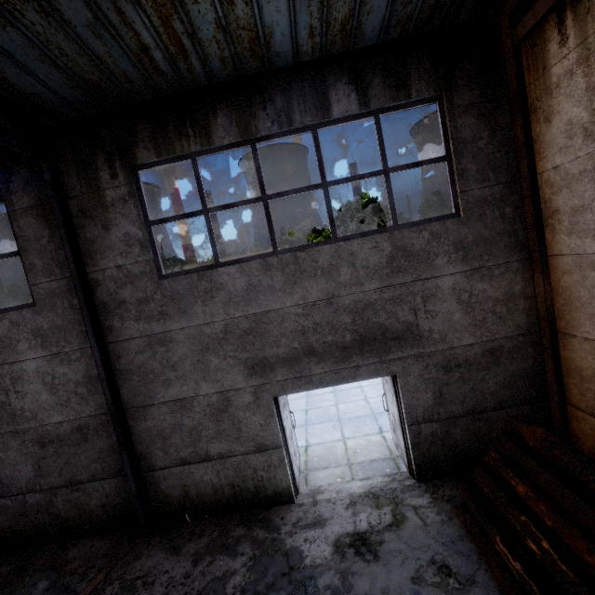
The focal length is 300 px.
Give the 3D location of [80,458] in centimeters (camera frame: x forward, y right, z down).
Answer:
(591, -432, 321)

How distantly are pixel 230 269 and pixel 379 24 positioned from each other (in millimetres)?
4574

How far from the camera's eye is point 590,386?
4750mm

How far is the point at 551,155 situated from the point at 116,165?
721cm

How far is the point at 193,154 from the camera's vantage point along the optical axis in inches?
209

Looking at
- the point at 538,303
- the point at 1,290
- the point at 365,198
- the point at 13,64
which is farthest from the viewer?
the point at 365,198

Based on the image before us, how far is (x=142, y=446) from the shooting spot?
19.2ft

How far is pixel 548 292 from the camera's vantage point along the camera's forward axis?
505 centimetres

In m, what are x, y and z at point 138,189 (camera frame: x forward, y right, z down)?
(5.41, -2.88, -1.97)

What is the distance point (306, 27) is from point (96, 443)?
8.17m

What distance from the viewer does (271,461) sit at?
579 cm

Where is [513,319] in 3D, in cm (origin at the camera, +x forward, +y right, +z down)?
(537, 390, 39)

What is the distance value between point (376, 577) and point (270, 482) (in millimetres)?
2347

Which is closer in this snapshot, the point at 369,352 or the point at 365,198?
the point at 369,352

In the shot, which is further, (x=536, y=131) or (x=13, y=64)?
(x=536, y=131)

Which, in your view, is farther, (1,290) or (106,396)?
(1,290)

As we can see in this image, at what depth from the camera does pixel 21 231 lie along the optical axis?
550 centimetres

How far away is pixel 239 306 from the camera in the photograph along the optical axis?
5.50 m

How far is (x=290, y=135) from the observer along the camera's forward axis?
17.2 feet

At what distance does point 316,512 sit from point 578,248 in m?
6.22

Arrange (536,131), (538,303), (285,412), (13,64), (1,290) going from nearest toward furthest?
1. (13,64)
2. (536,131)
3. (538,303)
4. (285,412)
5. (1,290)

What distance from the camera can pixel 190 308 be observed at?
554cm

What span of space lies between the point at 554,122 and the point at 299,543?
7.76 m
